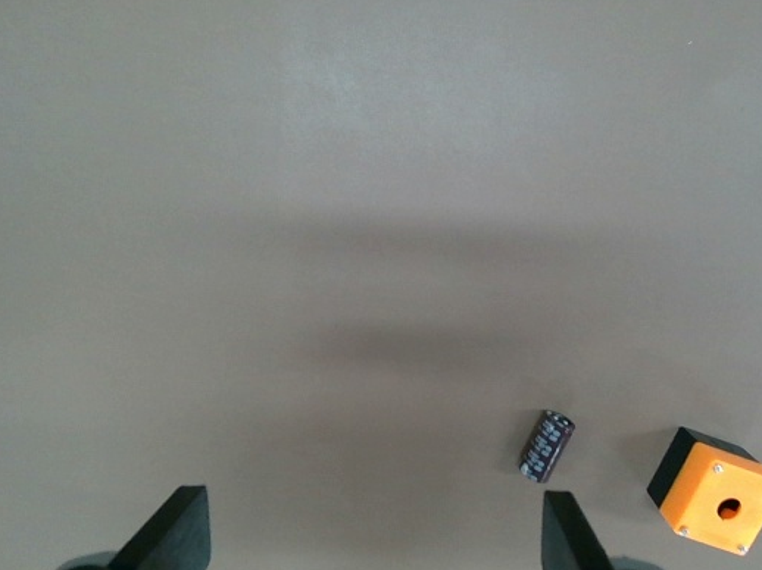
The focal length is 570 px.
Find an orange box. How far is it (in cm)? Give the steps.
Position in the image: (718, 489)
Edge pixels: (689, 539), (738, 446)
Span in pixels = sqrt((738 - 689)^2 + (539 - 446)^2) = 105 px
Real span ≈ 9.7 cm
Depth = focal length * real span / span in pixels = 570 * 9.7 / 105 = 52.7 cm
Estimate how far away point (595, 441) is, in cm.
54.1
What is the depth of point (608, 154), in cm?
47.6
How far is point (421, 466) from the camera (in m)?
0.55
